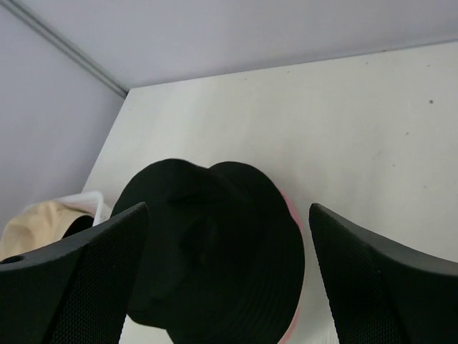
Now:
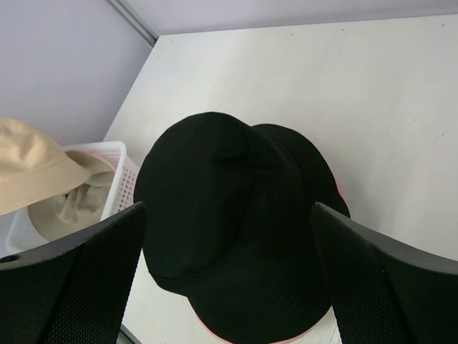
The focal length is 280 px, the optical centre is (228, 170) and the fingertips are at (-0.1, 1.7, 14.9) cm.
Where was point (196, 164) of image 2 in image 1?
[156, 206]
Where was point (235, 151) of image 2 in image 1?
[188, 191]
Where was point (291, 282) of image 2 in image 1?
[254, 302]
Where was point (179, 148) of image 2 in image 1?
[141, 194]
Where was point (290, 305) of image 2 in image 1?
[256, 323]
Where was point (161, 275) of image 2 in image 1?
[133, 309]
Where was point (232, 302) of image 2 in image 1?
[202, 327]
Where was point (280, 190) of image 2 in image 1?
[232, 221]
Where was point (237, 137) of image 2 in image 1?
[190, 179]
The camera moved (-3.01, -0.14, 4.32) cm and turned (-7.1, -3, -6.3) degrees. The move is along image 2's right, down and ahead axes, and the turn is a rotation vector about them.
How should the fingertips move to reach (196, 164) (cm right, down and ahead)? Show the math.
Match in image 1: (156, 206)
Lens distortion: small
With the camera's turn undone = (156, 206) rotated by (7.1, 3, 6.3) degrees = (170, 164)
Parallax in x = 170 - 196 = -26 px
Pixels from centre = 170 - 228 = -58 px
Depth = (focal length · move right - pixels from centre · move ahead) / parallax = (280 · (-3.01) - (-58) · 4.32) / (-26) = (-842.8 - (-250.56)) / (-26) = -592.24 / (-26) = 22.8 cm
Right of the camera = (x - centre x) · depth / focal length = (196 - 228) · 22.8 / 280 = -2.6 cm
Down from the camera = (y - centre y) · depth / focal length = (164 - 170) · 22.8 / 280 = -0.5 cm
Offset = (right, down, depth) - fingertips = (-2.6, -0.5, 22.8) - (-0.1, 1.7, 14.9) = (-2.5, -2.2, 7.9) cm
Is that point where the fingertips would close? no
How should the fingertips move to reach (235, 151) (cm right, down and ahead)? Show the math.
Match in image 1: (188, 191)
Lens distortion: small
With the camera's turn undone = (188, 191) rotated by (7.1, 3, 6.3) degrees = (203, 153)
Parallax in x = 203 - 235 = -32 px
Pixels from centre = 203 - 228 = -25 px
Depth = (focal length · move right - pixels from centre · move ahead) / parallax = (280 · (-3.01) - (-25) · 4.32) / (-32) = (-842.8 - (-108)) / (-32) = -734.8 / (-32) = 23.0 cm
Right of the camera = (x - centre x) · depth / focal length = (235 - 228) · 23.0 / 280 = 0.6 cm
Down from the camera = (y - centre y) · depth / focal length = (151 - 170) · 23.0 / 280 = -1.6 cm
Offset = (right, down, depth) - fingertips = (0.6, -1.6, 23.0) - (-0.1, 1.7, 14.9) = (0.7, -3.3, 8.1) cm
Is that point where the fingertips would close? no
